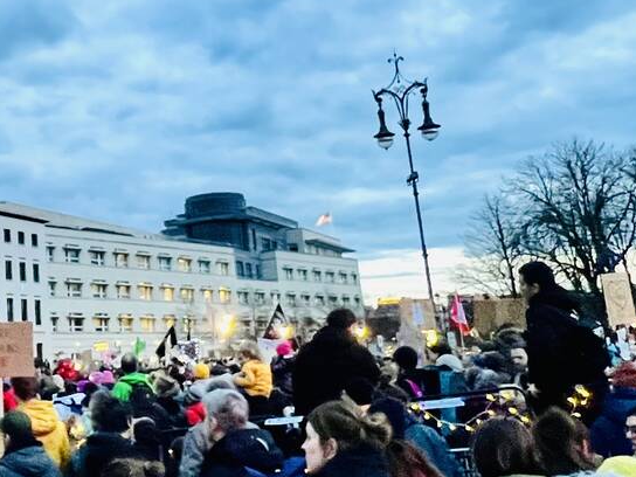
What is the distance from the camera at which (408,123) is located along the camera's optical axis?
76.9 ft

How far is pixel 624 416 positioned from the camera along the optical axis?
675 centimetres

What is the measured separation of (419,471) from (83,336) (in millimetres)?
74534

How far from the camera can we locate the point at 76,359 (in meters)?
71.8

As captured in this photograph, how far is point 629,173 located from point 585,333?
39.3m

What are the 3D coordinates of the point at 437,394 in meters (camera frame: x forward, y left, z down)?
(13.39, -1.42, 2.13)

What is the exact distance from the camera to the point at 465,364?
15.1 m

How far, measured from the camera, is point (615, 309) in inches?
866

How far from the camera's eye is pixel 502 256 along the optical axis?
5062 cm

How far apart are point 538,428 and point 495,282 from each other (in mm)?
48939

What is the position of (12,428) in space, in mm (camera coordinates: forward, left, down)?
(5356, 1880, 1209)

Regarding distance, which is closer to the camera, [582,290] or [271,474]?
[271,474]

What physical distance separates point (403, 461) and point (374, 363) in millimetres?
3354

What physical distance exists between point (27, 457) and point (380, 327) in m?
46.6

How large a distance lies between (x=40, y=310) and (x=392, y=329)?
1348 inches

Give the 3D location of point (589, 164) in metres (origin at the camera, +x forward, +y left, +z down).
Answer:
(45.89, -10.83, -3.19)

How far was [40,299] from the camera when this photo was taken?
238 feet

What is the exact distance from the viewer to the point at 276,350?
59.6 feet

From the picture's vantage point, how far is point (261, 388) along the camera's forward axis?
1077cm
